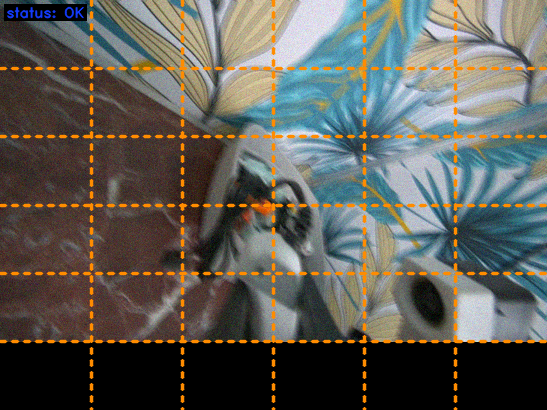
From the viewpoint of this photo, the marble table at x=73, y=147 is 22.2 centimetres away.
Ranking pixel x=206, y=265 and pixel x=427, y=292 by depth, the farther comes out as pixel x=206, y=265.
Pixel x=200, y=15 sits 26.5 centimetres from the camera.
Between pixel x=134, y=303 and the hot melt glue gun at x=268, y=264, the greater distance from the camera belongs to pixel x=134, y=303.
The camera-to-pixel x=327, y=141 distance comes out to 59.8 centimetres.
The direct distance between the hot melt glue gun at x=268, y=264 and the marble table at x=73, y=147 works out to 27.9 centimetres.
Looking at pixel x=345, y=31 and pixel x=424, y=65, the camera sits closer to pixel x=345, y=31.
